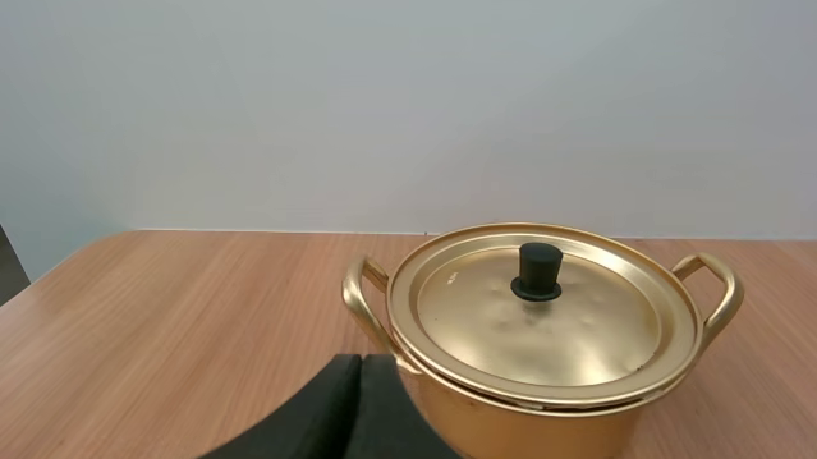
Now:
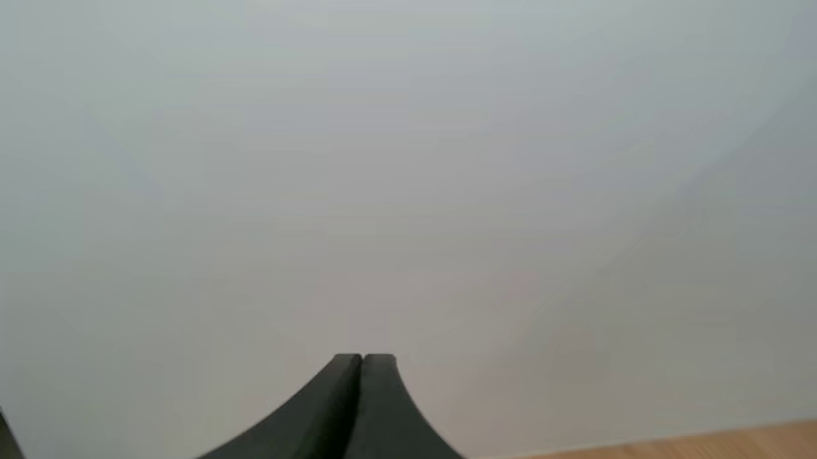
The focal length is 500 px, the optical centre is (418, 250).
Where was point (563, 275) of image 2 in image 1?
[616, 6]
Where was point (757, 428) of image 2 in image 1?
[787, 242]
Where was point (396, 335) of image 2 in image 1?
[401, 59]
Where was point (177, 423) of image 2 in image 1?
[135, 141]
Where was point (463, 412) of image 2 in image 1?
[465, 172]
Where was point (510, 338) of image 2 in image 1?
[536, 84]
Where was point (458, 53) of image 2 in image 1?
out of view
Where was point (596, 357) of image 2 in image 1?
[631, 125]
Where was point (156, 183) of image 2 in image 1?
out of view
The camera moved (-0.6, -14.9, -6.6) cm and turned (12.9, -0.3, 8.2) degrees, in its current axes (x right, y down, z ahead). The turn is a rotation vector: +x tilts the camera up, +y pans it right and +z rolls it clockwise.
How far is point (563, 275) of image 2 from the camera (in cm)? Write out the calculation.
Match in image 1: (616, 6)
Lens distortion: small
With the camera's turn undone = (616, 6) rotated by (-12.9, 0.3, -8.2) degrees = (576, 110)
Disparity in y = 110 - 275 = -165 px
Pixels from centre = 110 - 250 = -140 px
Depth = (focal length × move down - pixels from centre × move ahead) / disparity = (500 × (-14.9) - (-140) × (-6.6)) / (-165) = (-7450 - 924) / (-165) = -8374 / (-165) = 50.8 cm
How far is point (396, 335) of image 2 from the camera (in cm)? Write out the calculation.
Match in image 1: (401, 59)
Lens distortion: small
With the camera's turn undone = (401, 59) rotated by (-12.9, 0.3, -8.2) degrees = (387, 183)
Disparity in y = 183 - 335 = -152 px
Pixels from centre = 183 - 250 = -67 px
Depth = (focal length × move down - pixels from centre × move ahead) / disparity = (500 × (-14.9) - (-67) × (-6.6)) / (-152) = (-7450 - 442.2) / (-152) = -7892.2 / (-152) = 51.9 cm
